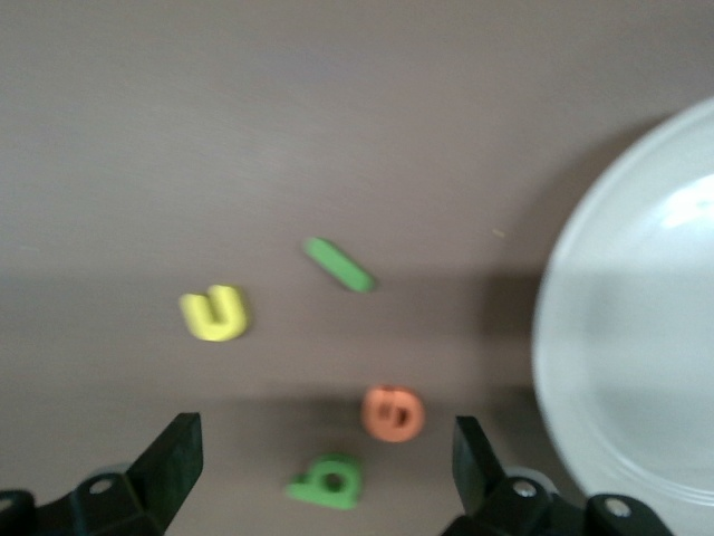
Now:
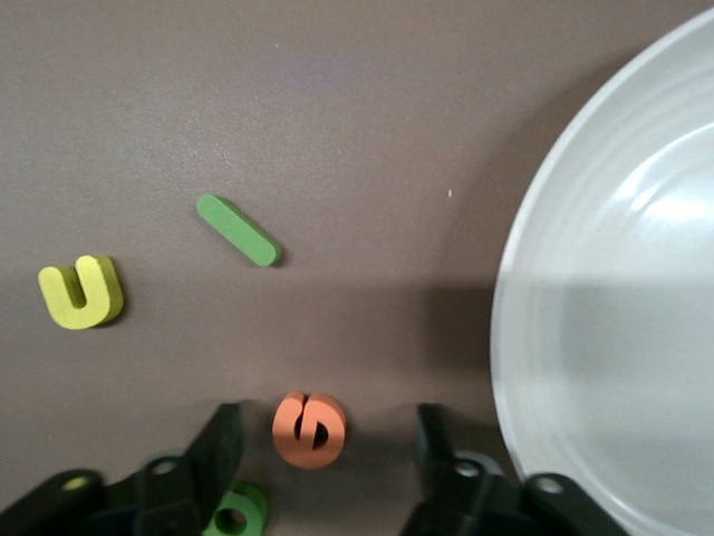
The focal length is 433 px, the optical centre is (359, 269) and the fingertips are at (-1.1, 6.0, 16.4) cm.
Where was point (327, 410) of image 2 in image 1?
[404, 398]
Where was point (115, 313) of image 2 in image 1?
[244, 328]
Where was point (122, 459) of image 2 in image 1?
[248, 438]
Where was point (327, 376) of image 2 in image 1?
[404, 373]
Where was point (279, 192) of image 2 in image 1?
[370, 234]
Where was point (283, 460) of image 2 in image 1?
[371, 436]
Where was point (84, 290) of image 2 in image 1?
[218, 312]
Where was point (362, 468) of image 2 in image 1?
[434, 439]
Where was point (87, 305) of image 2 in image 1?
[221, 322]
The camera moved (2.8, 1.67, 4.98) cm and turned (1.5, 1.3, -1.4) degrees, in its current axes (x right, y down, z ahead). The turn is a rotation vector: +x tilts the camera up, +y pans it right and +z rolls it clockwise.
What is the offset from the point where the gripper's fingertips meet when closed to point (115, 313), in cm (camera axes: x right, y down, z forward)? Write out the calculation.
Match in image 1: (244, 328)
Lens distortion: small
With the camera's turn undone = (244, 328) rotated by (-1.5, -1.3, 1.4) degrees = (231, 337)
Disparity in x = 231 - 115 = 116 px
Pixels from centre = 231 - 359 = -128 px
Depth = (focal length * move right - pixels from centre * move ahead) / disparity = (433 * 2.8 - (-128) * 4.98) / 116 = (1212.4 - (-637.44)) / 116 = 1849.84 / 116 = 15.9 cm
Right of the camera = (x - centre x) * depth / focal length = (115 - 359) * 15.9 / 433 = -9.0 cm
Down from the camera = (y - centre y) * depth / focal length = (313 - 269) * 15.9 / 433 = 1.6 cm
Offset = (right, down, depth) - fingertips = (-9.0, 1.6, 15.9) - (-1.1, 6.0, 16.4) = (-7.9, -4.4, -0.5) cm
Between the fingers? no
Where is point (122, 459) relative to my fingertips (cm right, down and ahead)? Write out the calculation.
Match in image 1: (248, 438)
Lens distortion: small
With the camera's turn undone = (248, 438) rotated by (-1.5, -1.3, 1.4) degrees = (232, 449)
Disparity in x = 232 - 122 = 110 px
Pixels from centre = 232 - 359 = -127 px
Depth = (focal length * move right - pixels from centre * move ahead) / disparity = (433 * 2.8 - (-127) * 4.98) / 110 = (1212.4 - (-632.46)) / 110 = 1844.86 / 110 = 16.8 cm
Right of the camera ≈ -9.4 cm
Down from the camera ≈ 7.4 cm
Offset = (right, down, depth) - fingertips = (-9.4, 7.4, 16.8) - (-1.1, 6.0, 16.4) = (-8.3, 1.4, 0.4) cm
Between the fingers? no
